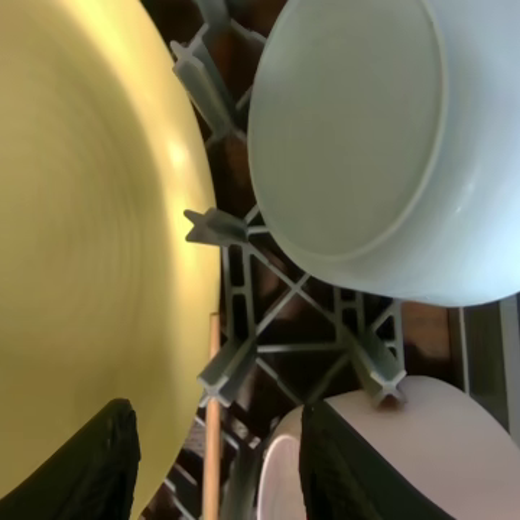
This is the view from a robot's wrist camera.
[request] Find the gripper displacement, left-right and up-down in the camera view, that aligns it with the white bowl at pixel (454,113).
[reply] Right by 2.2 in, up by 2.2 in
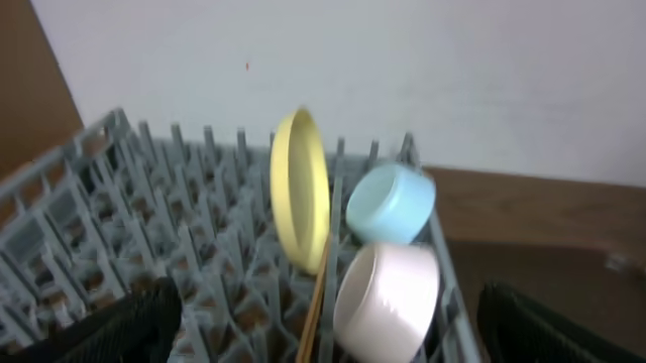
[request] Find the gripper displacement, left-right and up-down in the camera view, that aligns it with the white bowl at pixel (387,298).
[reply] Right by 1.9 in, down by 4.6 in
